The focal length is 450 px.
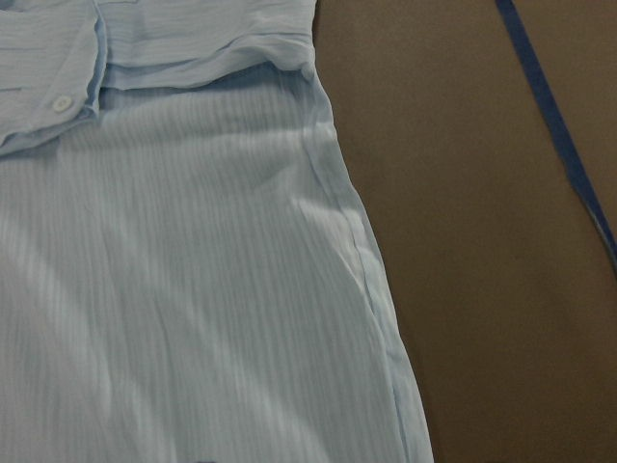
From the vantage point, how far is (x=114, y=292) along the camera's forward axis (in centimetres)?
25.1

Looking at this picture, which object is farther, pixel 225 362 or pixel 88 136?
pixel 88 136

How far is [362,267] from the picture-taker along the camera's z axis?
0.760ft

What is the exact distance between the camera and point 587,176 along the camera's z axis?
0.231 m

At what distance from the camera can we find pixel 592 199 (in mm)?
227

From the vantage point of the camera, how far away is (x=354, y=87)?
10.50 inches

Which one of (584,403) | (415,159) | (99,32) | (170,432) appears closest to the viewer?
(584,403)

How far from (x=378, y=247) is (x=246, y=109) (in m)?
0.115

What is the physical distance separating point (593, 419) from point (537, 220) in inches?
3.76

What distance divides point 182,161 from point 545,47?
221 mm

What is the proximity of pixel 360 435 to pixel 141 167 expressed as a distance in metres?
0.194

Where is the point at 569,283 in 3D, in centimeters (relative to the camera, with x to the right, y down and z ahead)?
(12.7, 2.6, 21.8)

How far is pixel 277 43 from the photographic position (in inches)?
10.28

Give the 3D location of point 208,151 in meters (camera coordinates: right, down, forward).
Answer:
(-0.060, -0.046, 0.265)

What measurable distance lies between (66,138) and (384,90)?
20.2 centimetres

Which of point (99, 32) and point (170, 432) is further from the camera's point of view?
point (99, 32)

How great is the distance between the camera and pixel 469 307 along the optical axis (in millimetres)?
222

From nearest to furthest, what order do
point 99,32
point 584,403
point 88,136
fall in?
point 584,403
point 88,136
point 99,32

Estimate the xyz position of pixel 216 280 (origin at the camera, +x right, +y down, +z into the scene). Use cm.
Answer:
(-5.1, 2.7, 24.4)

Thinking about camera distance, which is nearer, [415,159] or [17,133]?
[415,159]

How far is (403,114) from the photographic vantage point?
25.7 centimetres

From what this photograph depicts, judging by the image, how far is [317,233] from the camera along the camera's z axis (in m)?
0.238

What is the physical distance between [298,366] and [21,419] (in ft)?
0.501
